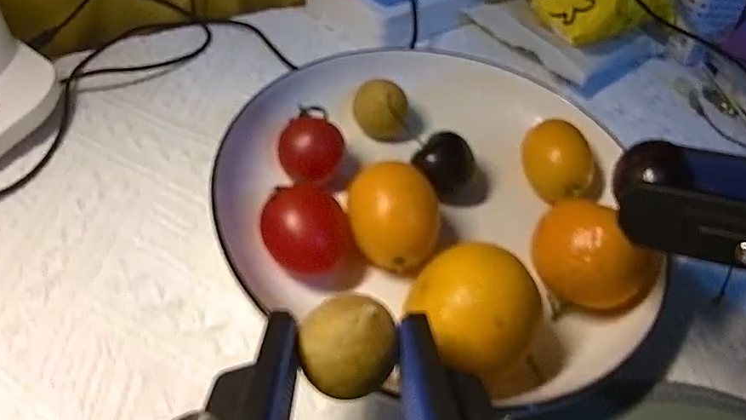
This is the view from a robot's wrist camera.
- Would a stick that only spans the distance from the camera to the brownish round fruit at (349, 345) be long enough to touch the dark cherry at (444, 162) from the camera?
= no
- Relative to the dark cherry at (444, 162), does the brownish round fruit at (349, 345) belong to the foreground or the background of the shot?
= the foreground
